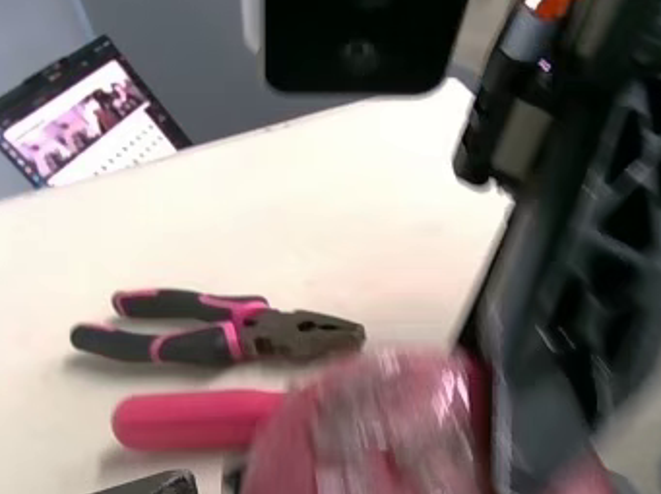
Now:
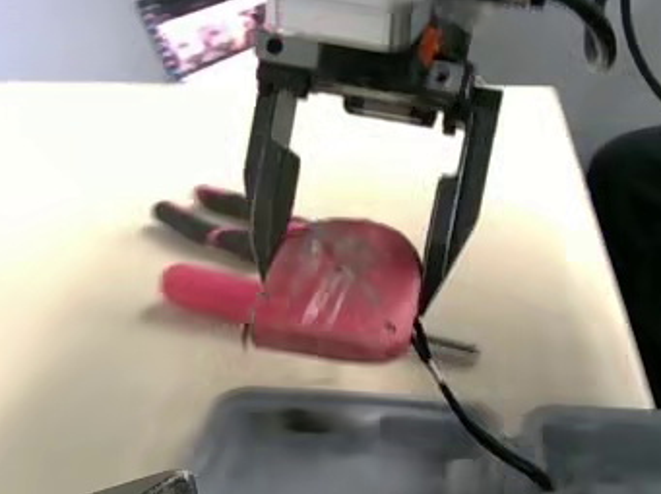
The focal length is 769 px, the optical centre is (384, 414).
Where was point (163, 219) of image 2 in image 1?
[84, 346]
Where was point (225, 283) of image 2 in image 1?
[196, 404]
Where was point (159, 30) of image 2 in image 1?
[6, 138]
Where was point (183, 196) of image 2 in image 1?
[99, 311]
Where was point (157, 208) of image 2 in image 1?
[75, 333]
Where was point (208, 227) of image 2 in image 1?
[146, 340]
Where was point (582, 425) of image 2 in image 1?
out of view
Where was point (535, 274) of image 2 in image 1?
hidden
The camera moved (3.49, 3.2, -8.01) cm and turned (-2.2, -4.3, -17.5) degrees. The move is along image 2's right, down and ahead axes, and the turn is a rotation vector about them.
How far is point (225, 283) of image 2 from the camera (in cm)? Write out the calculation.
In image 1: (196, 404)
Lens distortion: small
Without the rotation = (196, 404) rotated by (2.2, 4.3, 17.5) degrees = (271, 329)
Shift in x = 271 − 225 = 46 px
Pixels from centre = 271 − 384 = -113 px
Depth = (focal length × move right − pixels from centre × move ahead) / shift = (769 × 3.49 − (-113) × (-8.01)) / 46 = (2683.81 − 905.13) / 46 = 1778.68 / 46 = 38.7 cm
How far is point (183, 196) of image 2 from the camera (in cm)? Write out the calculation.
In image 1: (99, 311)
Lens distortion: small
Without the rotation = (99, 311) rotated by (2.2, 4.3, 17.5) degrees = (208, 213)
Shift in x = 208 − 183 = 25 px
Pixels from centre = 208 − 384 = -176 px
Depth = (focal length × move right − pixels from centre × move ahead) / shift = (769 × 3.49 − (-176) × (-8.01)) / 25 = (2683.81 − 1409.76) / 25 = 1274.05 / 25 = 51.0 cm
